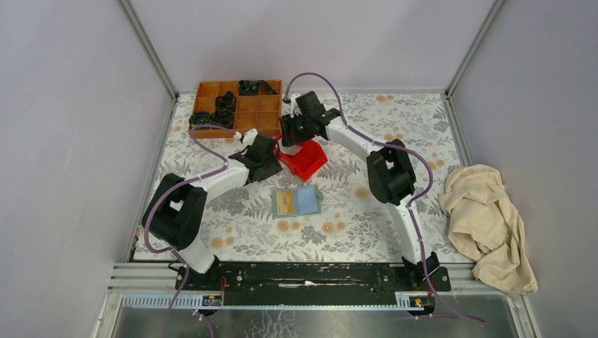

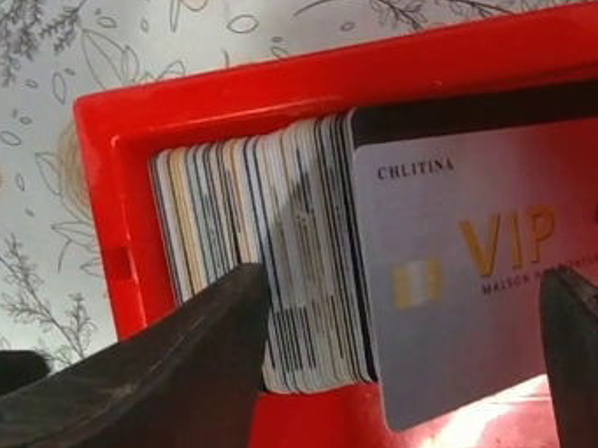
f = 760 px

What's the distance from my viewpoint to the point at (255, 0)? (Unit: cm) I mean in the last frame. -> 22.5 centimetres.
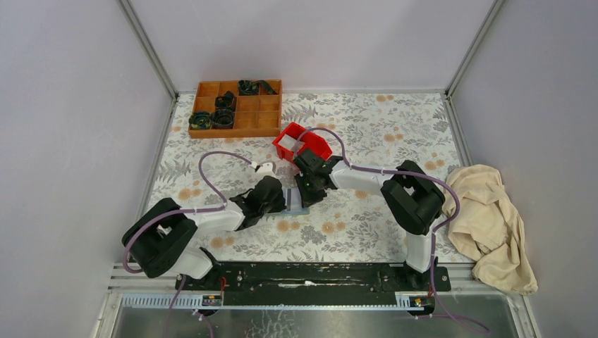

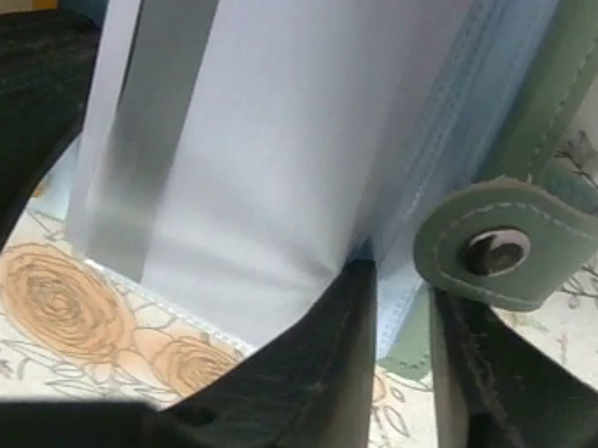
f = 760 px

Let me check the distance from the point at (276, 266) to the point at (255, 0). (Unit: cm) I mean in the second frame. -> 10.3 centimetres.
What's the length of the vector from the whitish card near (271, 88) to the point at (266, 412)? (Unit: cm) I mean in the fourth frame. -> 6.4 centimetres.
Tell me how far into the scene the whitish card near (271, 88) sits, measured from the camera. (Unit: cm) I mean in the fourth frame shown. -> 12.7 centimetres.
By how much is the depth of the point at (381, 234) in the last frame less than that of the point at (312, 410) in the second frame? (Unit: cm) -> 8.7 centimetres.
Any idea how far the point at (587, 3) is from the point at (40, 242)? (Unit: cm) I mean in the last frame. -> 14.0 centimetres.
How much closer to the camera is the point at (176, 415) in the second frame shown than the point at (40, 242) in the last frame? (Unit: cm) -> 10.0 centimetres.
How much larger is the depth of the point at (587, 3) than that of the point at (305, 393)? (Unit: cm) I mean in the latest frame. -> 2.4 centimetres.
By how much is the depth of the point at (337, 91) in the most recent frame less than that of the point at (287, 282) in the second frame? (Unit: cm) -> 3.0 centimetres.
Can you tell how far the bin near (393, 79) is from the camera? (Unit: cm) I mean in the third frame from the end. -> 13.4 centimetres.
